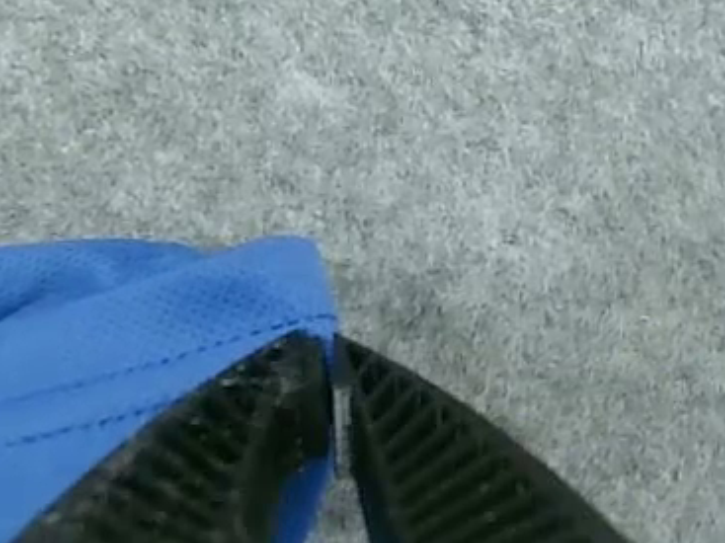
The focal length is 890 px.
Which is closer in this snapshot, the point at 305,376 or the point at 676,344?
the point at 305,376

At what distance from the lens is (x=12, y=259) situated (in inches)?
6.49

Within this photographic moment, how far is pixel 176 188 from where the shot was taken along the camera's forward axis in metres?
0.205

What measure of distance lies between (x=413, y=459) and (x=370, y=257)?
0.348 feet

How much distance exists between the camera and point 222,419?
4.64 inches

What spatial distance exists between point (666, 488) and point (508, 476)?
0.439ft

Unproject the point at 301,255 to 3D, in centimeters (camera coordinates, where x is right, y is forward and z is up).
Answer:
(-1.1, 16.6, 0.3)

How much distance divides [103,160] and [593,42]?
13.1 cm

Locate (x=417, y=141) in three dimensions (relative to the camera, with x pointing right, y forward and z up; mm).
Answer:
(14, 220, 32)

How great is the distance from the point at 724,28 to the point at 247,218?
147 millimetres

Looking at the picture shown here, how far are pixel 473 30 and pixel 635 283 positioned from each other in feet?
0.255

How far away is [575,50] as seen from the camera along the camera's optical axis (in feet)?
0.773

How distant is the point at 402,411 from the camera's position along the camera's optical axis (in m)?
0.120

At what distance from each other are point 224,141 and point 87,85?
0.033 metres

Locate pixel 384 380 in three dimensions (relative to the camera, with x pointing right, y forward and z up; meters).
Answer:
(0.003, 0.128, -0.015)

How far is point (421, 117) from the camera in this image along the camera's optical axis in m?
0.222

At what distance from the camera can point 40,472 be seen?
0.152 meters

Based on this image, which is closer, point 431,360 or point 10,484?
point 10,484

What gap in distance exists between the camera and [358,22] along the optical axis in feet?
0.730

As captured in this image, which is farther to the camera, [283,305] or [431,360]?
[431,360]

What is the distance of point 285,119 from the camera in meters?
0.214
